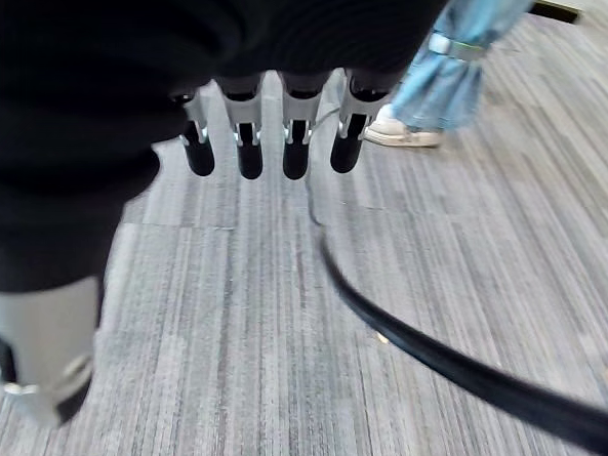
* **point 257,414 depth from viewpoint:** 45.9 cm
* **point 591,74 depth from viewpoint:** 132.3 cm
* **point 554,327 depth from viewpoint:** 64.5 cm
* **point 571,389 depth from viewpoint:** 57.4 cm
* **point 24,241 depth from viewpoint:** 5.8 cm
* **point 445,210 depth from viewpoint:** 78.3 cm
